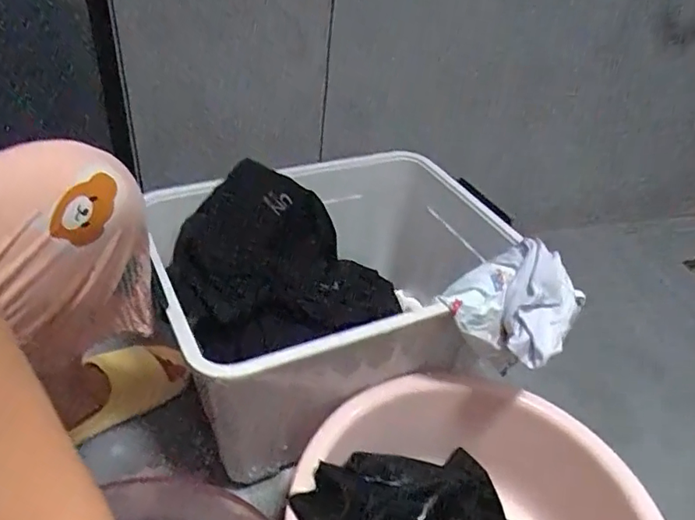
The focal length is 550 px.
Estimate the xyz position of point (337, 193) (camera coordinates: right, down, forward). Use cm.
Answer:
(-1.6, -11.0, 90.2)

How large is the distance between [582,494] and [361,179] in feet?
1.75

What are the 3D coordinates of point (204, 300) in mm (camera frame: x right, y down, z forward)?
(-199, 56, 759)

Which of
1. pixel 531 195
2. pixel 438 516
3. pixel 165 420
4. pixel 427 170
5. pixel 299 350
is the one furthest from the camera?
pixel 531 195

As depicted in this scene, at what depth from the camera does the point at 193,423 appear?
29.55 inches

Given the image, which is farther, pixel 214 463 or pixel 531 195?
pixel 531 195

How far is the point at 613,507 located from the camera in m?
0.61

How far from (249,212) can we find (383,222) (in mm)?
251

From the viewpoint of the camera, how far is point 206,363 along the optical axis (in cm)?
50.2

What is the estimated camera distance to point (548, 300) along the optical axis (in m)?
0.59

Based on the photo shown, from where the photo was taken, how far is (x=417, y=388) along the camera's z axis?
0.69m

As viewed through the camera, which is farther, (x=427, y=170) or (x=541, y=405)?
(x=427, y=170)

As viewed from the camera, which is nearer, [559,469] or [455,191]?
[559,469]

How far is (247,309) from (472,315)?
325 millimetres

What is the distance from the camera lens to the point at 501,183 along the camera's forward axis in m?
1.14

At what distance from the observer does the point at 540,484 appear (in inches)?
28.38

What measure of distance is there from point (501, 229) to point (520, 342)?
20.8 cm

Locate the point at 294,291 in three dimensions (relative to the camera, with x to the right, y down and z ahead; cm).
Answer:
(-7.8, 4.6, 79.5)

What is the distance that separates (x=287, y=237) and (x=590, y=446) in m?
0.47

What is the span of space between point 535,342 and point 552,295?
2.15 inches

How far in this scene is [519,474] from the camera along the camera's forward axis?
74.6 centimetres

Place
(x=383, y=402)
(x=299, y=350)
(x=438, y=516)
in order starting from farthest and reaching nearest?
1. (x=383, y=402)
2. (x=438, y=516)
3. (x=299, y=350)

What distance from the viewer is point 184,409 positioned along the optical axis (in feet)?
2.47
